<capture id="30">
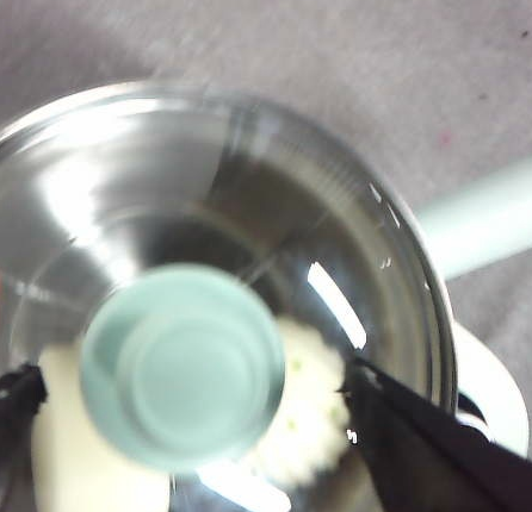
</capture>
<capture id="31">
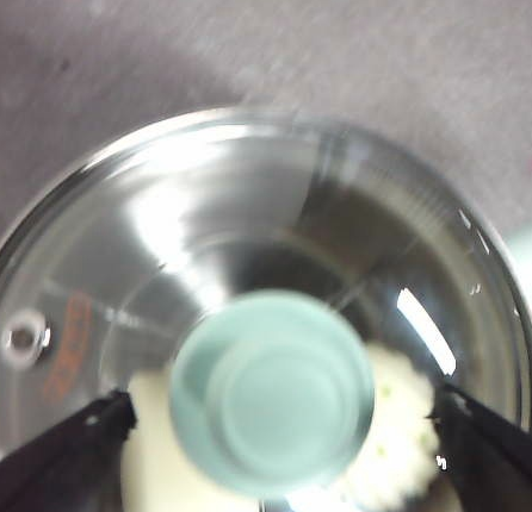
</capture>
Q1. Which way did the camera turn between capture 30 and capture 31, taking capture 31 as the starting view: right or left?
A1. Right

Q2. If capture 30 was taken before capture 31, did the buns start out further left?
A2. Yes

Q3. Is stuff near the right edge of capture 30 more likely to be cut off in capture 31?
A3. Yes

